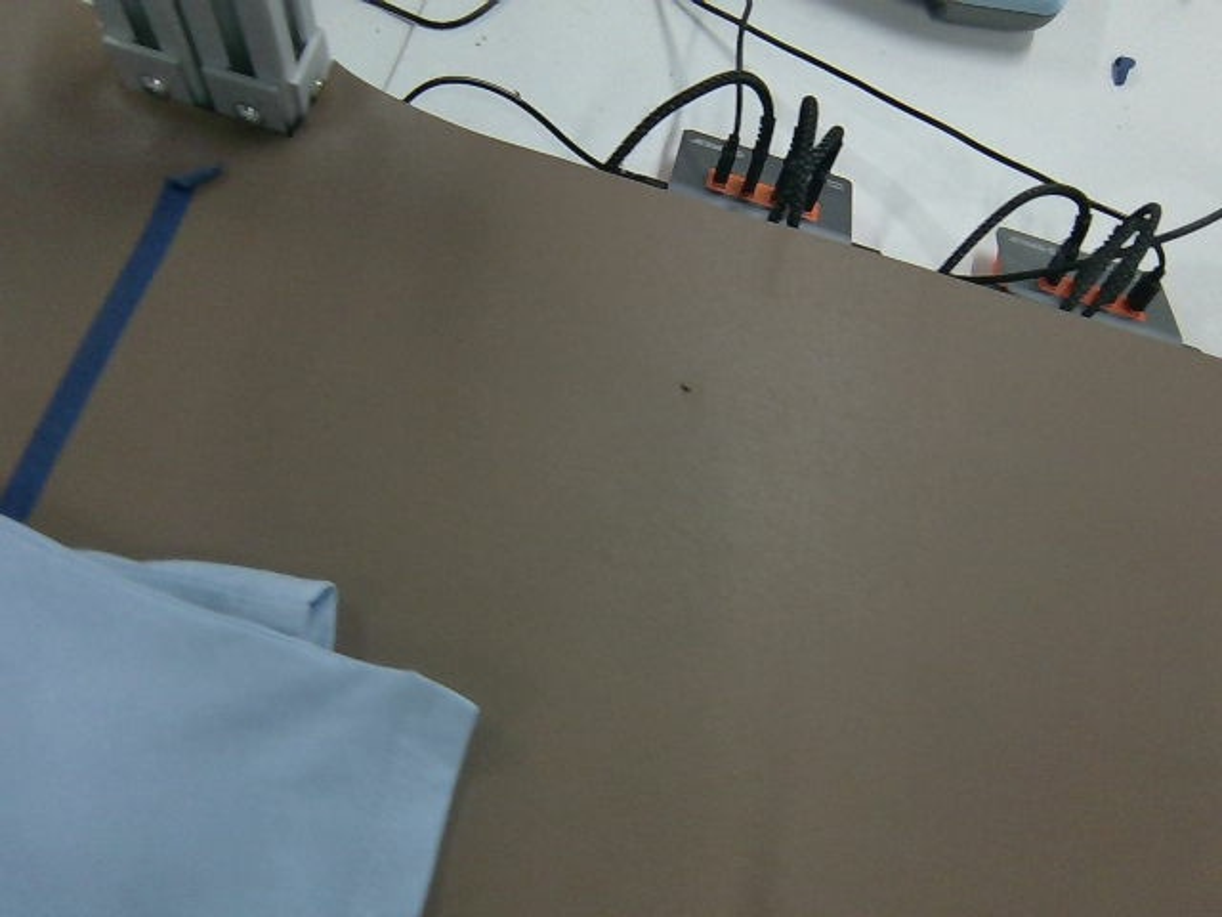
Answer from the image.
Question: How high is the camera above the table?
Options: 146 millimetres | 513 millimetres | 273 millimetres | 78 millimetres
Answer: 273 millimetres

